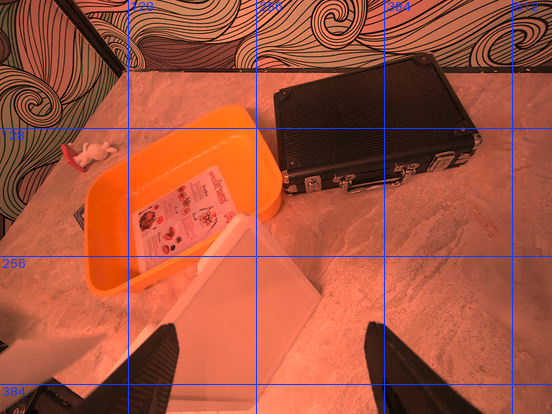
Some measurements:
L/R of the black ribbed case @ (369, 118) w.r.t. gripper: Right.
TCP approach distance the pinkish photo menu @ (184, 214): 34.2cm.
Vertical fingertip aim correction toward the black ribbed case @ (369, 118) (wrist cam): Up.
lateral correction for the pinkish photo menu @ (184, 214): Left.
